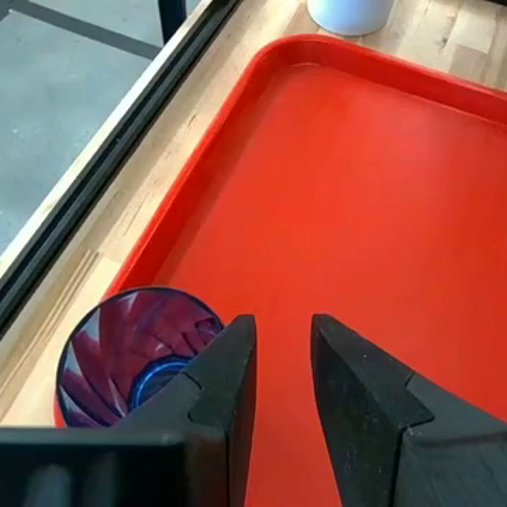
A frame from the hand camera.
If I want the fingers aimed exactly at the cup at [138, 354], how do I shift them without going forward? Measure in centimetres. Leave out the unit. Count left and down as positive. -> 7.2, 8.4
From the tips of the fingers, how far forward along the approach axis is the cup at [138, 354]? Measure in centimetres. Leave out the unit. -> 12.7
